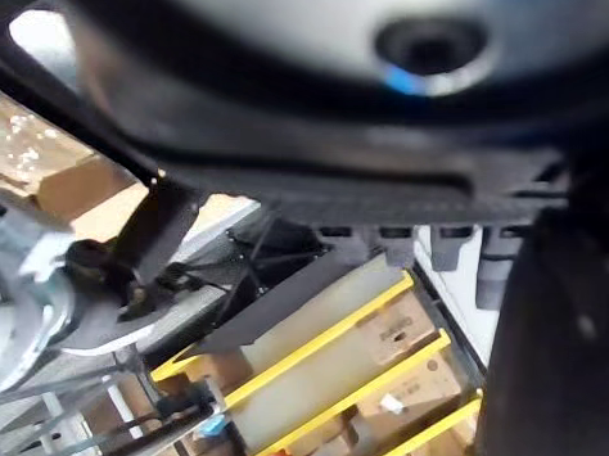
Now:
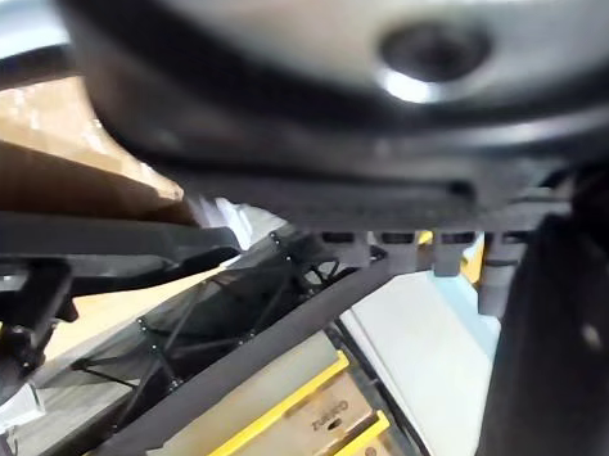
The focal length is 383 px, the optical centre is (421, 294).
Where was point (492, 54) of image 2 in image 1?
moved
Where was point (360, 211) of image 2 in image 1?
on the gripper
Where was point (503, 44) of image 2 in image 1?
moved
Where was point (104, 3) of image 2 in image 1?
on the gripper
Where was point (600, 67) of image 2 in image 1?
moved
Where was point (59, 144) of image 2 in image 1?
hidden
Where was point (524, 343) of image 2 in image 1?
on the gripper
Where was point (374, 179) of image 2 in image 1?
on the gripper
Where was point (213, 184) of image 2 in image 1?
on the gripper
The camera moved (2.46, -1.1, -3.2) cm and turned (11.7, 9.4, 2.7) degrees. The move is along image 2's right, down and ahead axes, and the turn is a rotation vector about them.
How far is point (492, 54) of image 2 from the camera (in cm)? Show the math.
In image 1: it moved, so can't triangulate
Estimated depth: about 4.3 cm
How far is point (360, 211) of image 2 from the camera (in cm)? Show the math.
In image 1: it moves with the camera, so can't triangulate
Estimated depth: about 6.7 cm
